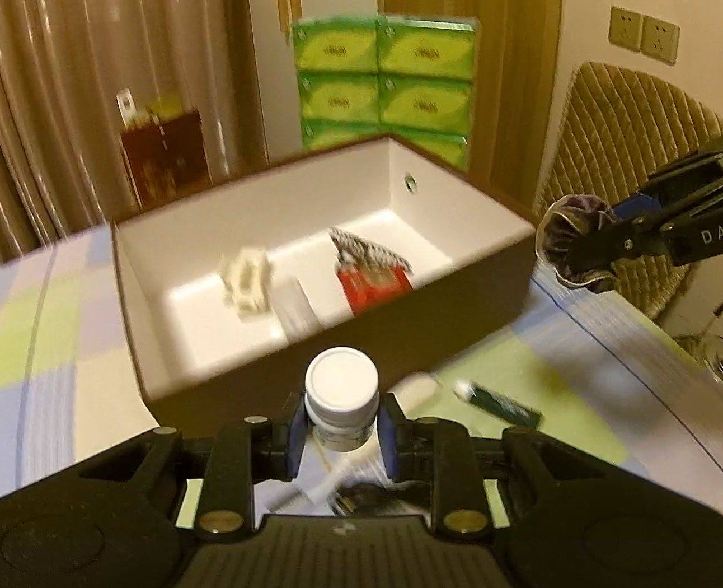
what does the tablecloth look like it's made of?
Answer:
It looks like woven fabric with a plaid pattern.
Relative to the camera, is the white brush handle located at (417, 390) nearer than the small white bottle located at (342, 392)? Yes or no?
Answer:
No.
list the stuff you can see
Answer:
A gripper holding a white bottle, an open box with a few items in it, a dark green tube, stacked green packages, a quilted chair, curtains, wall sockets and part of another robot arm.
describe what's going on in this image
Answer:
A robot gripper is holding a small white bottle in front of an open box on a table with a plaid cloth, with another robot arm reaching in from the right.
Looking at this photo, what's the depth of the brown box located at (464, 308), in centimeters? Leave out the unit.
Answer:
31.4
